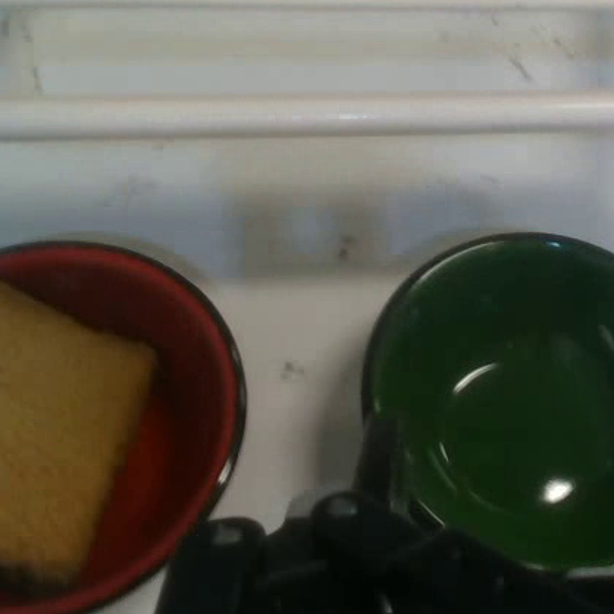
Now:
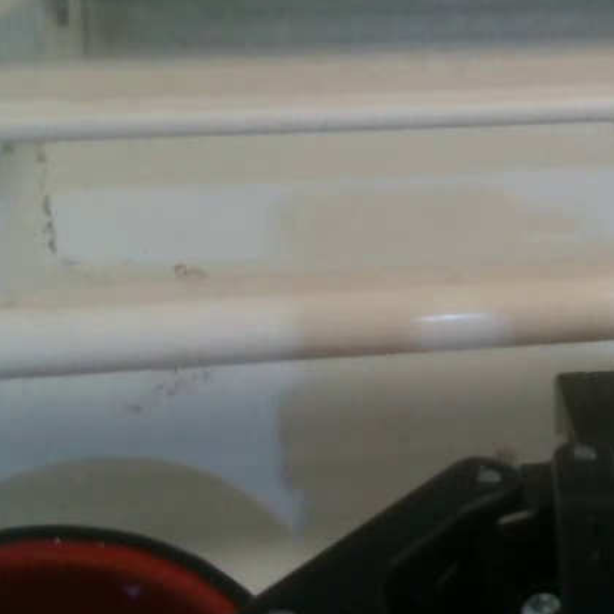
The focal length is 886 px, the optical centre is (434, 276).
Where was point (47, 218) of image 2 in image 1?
[35, 77]
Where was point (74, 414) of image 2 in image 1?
[64, 205]
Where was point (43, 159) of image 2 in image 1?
[30, 39]
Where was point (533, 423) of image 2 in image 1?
[369, 220]
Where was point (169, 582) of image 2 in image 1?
[140, 272]
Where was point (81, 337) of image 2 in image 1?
[96, 117]
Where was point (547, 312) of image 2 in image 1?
[349, 116]
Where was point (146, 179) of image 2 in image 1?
[106, 55]
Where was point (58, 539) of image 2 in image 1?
[73, 248]
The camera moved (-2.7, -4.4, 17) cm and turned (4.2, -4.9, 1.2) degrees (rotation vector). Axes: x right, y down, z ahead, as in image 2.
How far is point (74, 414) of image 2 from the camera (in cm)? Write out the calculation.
Match in image 1: (64, 205)
Lens distortion: small
With the camera's turn undone = (64, 205) rotated by (-4.2, 4.9, -1.2) degrees = (150, 278)
Shift in y = 278 - 414 = -136 px
Pixels from centre = 278 - 276 = 2 px
Depth = (focal length · move down - pixels from centre · move ahead) / shift = (886 · (-4.4) - 2 · 17) / (-136) = (-3898.4 - 34) / (-136) = -3932.4 / (-136) = 28.9 cm
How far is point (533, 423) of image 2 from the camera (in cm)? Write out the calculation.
Match in image 1: (369, 220)
Lens distortion: small
With the camera's turn undone = (369, 220) rotated by (-4.2, 4.9, -1.2) degrees = (444, 286)
Shift in y = 286 - 423 = -137 px
Pixels from centre = 286 - 276 = 10 px
Depth = (focal length · move down - pixels from centre · move ahead) / shift = (886 · (-4.4) - 10 · 17) / (-137) = (-3898.4 - 170) / (-137) = -4068.4 / (-137) = 29.7 cm
